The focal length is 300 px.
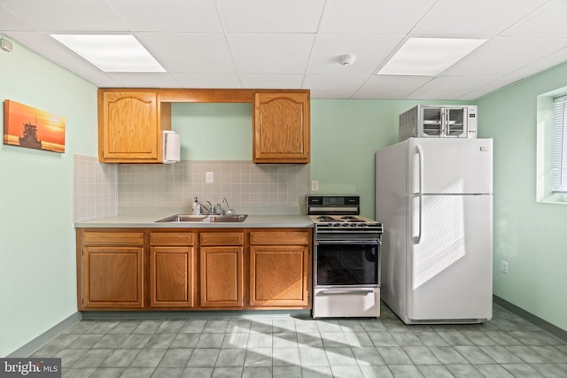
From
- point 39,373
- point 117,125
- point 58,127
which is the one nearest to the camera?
point 39,373

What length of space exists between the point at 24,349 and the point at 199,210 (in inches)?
68.7

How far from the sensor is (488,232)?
264 centimetres

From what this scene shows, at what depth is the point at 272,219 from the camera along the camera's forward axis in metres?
2.94

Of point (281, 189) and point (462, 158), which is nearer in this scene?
point (462, 158)

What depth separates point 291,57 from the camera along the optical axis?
2.34m

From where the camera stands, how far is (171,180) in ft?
11.2

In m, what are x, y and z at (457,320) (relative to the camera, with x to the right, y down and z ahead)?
(1.54, 1.16, 2.68)

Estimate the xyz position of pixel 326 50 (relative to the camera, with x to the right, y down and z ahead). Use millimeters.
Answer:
(316, -1015, 2227)

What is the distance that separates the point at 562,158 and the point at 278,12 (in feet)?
8.68

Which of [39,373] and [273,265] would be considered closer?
[39,373]

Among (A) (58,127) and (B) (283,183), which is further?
(B) (283,183)

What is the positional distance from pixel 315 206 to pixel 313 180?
322mm

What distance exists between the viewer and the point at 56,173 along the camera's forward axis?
246 centimetres

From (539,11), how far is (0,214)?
350 cm

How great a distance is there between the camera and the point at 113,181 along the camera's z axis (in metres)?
3.34

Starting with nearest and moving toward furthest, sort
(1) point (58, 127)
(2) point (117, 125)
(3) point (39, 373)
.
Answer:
(3) point (39, 373) → (1) point (58, 127) → (2) point (117, 125)

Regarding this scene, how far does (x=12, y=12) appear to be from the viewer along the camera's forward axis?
1.73 metres

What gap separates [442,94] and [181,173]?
2997mm

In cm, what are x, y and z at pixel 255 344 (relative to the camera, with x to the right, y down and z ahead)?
(-22, 122, 236)

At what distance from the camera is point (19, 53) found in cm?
210

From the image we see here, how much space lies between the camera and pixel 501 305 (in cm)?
310

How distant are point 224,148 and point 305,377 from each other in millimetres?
2380
